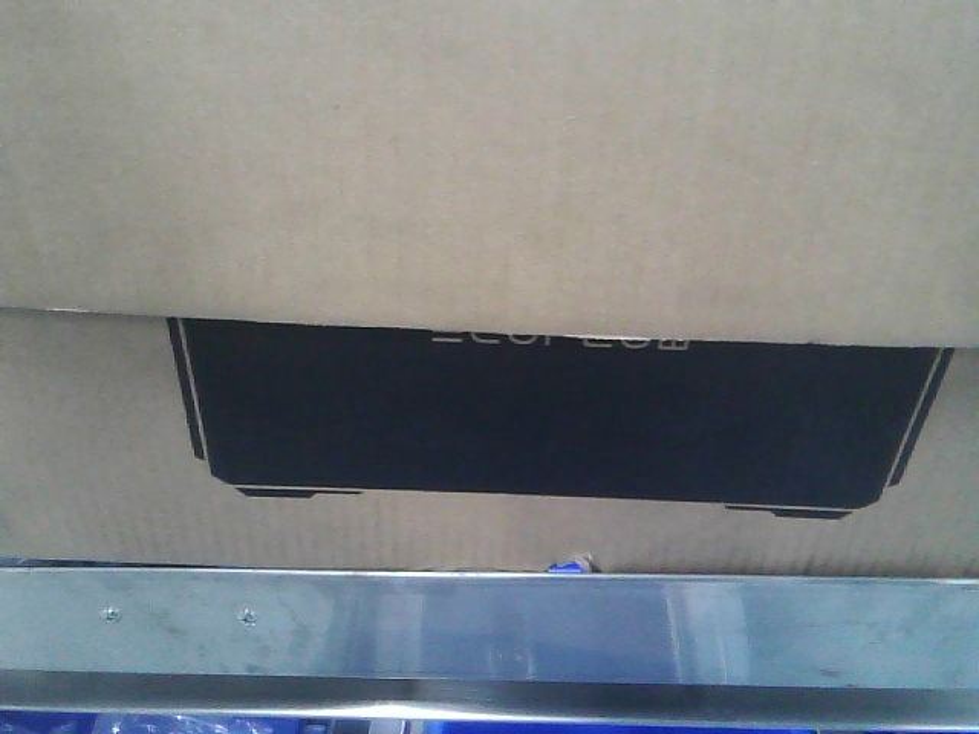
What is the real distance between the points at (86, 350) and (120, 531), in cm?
8.1
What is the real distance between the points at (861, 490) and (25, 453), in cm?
30.3
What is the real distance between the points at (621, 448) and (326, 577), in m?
0.129
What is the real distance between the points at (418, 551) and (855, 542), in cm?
16.8
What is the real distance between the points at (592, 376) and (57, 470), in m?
0.197
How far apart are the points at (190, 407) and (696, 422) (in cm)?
17.5
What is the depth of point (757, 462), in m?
0.271
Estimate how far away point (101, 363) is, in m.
0.251
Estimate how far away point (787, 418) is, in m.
0.261
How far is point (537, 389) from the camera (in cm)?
25.6
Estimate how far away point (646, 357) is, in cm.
24.8
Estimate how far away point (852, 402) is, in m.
0.256
